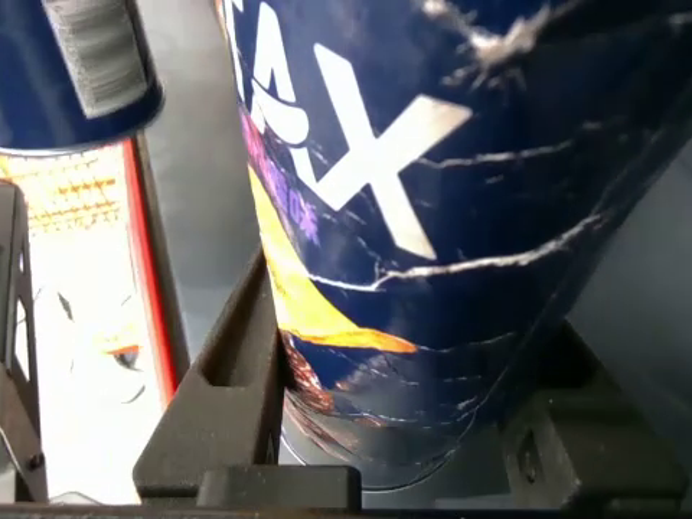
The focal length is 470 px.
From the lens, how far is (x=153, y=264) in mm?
215

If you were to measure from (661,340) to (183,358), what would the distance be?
19.9cm

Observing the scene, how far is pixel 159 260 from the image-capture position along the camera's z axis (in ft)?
0.707

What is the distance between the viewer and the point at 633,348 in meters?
0.200

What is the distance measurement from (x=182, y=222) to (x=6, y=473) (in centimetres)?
23.9

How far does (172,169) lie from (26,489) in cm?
25.3

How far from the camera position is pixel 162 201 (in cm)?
23.5

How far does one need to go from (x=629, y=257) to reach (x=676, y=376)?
0.060 meters

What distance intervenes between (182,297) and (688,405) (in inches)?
8.29

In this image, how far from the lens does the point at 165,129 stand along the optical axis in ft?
0.886

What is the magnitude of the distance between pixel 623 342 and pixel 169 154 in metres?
0.240

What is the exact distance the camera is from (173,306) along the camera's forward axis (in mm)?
202

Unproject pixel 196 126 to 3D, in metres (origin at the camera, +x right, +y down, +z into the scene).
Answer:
(-0.085, -0.077, 0.273)

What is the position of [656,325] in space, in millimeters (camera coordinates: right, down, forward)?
(135, 28, 203)

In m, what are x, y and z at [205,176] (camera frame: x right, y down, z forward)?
(-0.073, -0.043, 0.248)

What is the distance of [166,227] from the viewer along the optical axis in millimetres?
225

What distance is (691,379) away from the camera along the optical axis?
190 mm

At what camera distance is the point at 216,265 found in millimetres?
215
